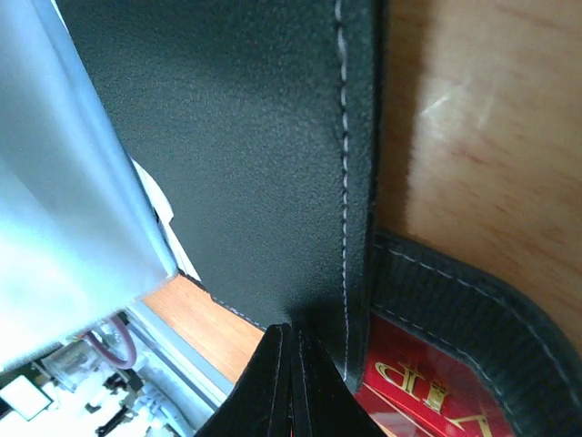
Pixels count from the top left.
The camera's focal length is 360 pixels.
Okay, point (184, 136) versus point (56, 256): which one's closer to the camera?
Comparing how far point (184, 136) and point (56, 256) are from the camera, the nearer is point (184, 136).
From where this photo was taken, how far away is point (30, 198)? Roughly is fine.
The distance from the camera to point (30, 198) is 9 cm.
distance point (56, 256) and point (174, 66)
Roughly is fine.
Point (56, 256) and point (174, 66) sit about 7 cm from each other.
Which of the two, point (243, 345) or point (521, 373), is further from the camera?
Between point (243, 345) and point (521, 373), the one lying at greater depth is point (243, 345).
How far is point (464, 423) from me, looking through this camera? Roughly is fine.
Along the camera's viewing axis, point (464, 423) is 7 cm out.
